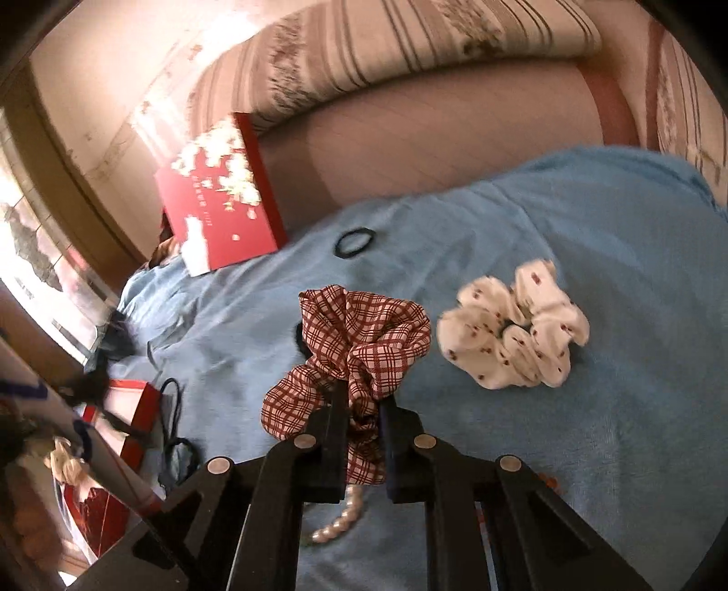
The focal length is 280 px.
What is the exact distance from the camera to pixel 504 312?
16.0 cm

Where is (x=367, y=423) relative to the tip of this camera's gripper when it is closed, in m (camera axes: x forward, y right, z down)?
(-0.025, 0.002, 0.006)

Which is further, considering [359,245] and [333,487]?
[359,245]

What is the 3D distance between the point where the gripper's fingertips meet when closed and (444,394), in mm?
68

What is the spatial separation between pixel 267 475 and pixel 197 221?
1.571 feet

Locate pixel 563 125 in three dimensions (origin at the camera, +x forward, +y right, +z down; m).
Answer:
(0.249, 0.292, -0.270)

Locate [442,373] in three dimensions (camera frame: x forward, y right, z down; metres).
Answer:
(0.178, 0.056, 0.039)

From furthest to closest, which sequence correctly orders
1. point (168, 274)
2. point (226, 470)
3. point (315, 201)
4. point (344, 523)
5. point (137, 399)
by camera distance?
point (168, 274)
point (315, 201)
point (137, 399)
point (344, 523)
point (226, 470)

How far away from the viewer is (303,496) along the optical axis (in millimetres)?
64

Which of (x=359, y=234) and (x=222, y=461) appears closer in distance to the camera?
(x=222, y=461)

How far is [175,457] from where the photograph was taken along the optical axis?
0.215m

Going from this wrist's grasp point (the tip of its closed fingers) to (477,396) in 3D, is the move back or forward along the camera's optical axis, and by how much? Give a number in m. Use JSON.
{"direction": "forward", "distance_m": 0.029}

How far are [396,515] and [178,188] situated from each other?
54.5cm

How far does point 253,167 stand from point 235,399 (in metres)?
0.315

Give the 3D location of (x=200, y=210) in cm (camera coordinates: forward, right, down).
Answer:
(39.5, -26.9, -17.5)

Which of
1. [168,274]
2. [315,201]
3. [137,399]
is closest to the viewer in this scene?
[137,399]

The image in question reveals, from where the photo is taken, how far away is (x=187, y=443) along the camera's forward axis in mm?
217

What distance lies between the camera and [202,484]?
53 millimetres

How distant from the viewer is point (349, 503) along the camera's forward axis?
0.142 meters

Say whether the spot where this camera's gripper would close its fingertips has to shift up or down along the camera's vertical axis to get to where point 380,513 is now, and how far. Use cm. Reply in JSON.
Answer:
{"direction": "down", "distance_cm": 8.1}

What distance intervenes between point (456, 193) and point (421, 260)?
14.7cm

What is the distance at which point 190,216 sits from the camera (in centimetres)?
40.7

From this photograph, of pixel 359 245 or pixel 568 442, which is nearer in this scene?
pixel 568 442

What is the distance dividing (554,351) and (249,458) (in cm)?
22.3

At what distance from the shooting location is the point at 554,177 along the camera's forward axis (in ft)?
0.854

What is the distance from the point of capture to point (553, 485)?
4.04 inches

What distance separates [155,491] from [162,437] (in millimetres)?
68
